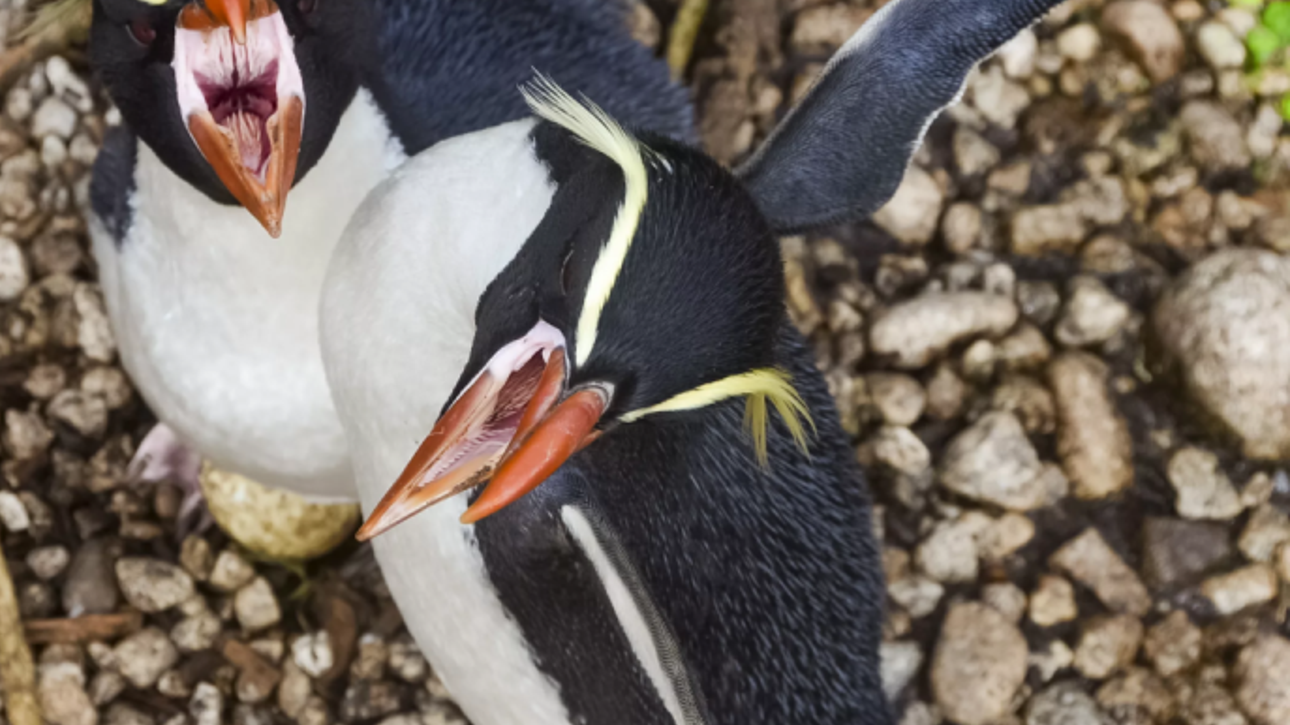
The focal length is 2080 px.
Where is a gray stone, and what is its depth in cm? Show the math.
Pixel: (939, 323)
Edge pixels: (870, 342), (1014, 305)
Size in pixels = sqrt((1014 - 870)^2 + (342 - 305)^2) = 149 px
Actual size ≈ 4.5 cm
Distance from the camera = focal length * actual size / size in pixels = 2080 * 4.5 / 149 = 62.8 cm
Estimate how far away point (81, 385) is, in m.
0.62
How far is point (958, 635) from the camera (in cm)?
59.1
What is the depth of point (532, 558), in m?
0.47
